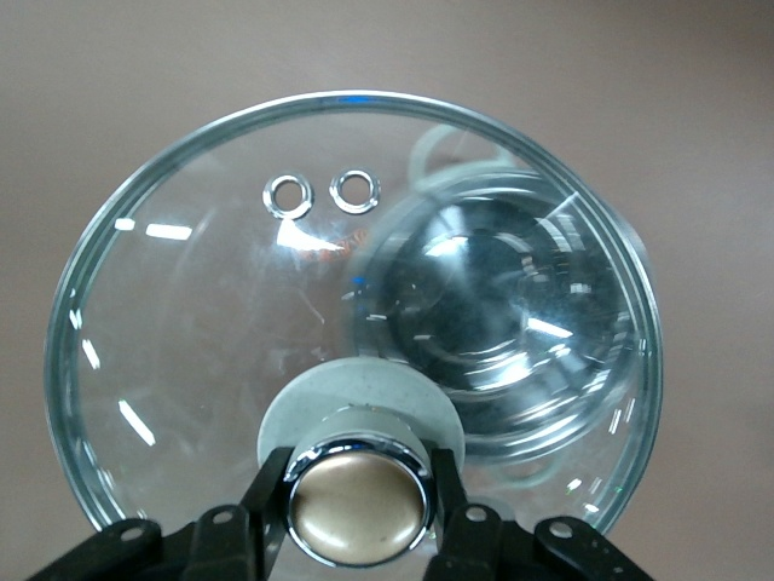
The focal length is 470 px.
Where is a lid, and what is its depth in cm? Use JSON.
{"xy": [327, 226], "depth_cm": 21.5}
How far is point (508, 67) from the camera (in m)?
0.431
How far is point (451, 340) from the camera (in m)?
0.209
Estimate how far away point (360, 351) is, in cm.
21.5
